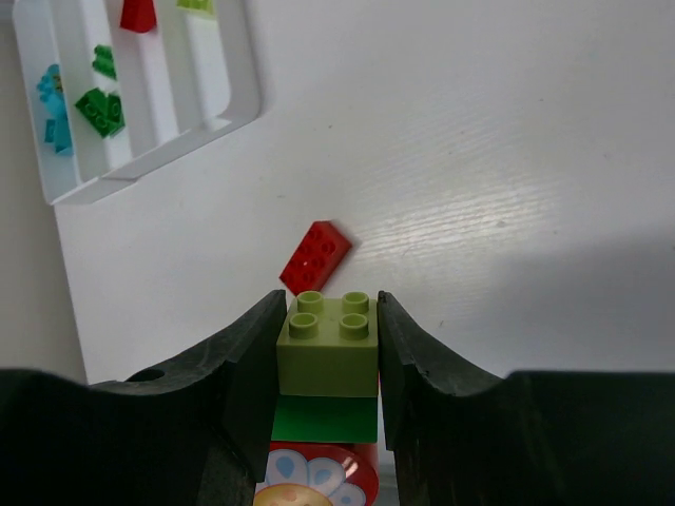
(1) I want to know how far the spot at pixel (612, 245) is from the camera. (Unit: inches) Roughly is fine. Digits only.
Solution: 9
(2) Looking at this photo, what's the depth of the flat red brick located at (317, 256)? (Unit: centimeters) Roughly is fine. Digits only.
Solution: 33
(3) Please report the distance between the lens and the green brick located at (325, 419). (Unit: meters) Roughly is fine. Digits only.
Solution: 0.13
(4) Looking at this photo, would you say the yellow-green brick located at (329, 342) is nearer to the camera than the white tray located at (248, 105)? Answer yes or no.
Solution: Yes
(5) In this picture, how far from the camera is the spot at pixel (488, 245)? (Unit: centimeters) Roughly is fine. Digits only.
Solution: 28
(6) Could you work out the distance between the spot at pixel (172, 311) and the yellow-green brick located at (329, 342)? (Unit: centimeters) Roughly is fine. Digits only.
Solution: 40
